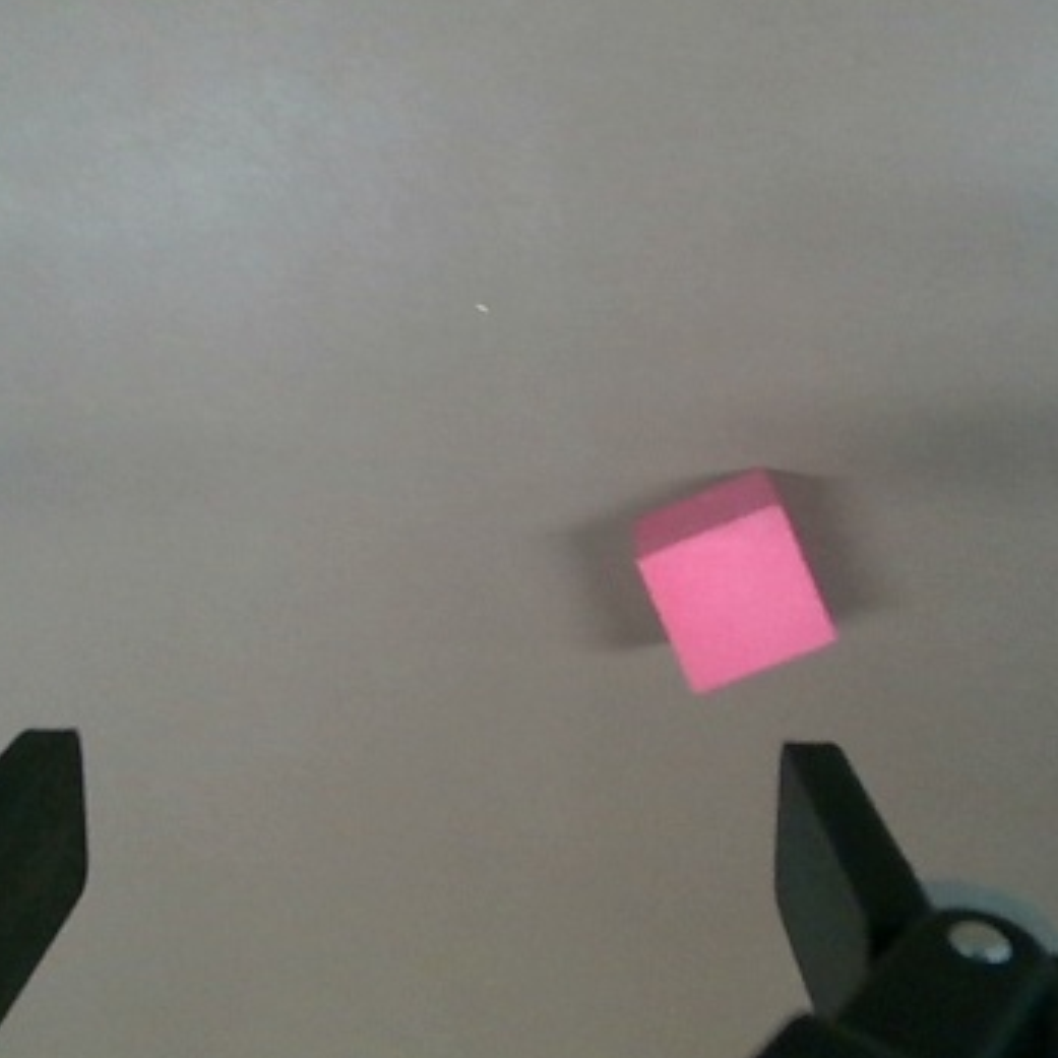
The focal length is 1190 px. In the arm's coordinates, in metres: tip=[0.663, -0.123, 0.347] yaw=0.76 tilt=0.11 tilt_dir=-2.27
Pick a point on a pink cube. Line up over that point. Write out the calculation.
Pink cube: at (724, 568)
Going straight down, the gripper lands at: (568, 422)
Offset right in the picture ≈ 0.062 m
Offset up in the picture ≈ -0.048 m
Picture right, in the arm's axes = (cos(yaw), sin(yaw)) = (cos(0.76), sin(0.76)) = (0.725, 0.689)
Picture up, in the arm's axes = (-sin(yaw), cos(yaw)) = (-0.689, 0.725)
Move = offset right × picture right + offset up × picture up = 0.062 × (0.725, 0.689) + (-0.048) × (-0.689, 0.725) = (0.078, 0.008) m
New position = tip + move = (0.663, -0.123) + (0.078, 0.008) = (0.741, -0.115) m
Length of the move = √(0.078² + 0.008²) = 0.078 m
Lined up to begin with (within 0.02 m)? 0.078 ≥ 0.02, so no
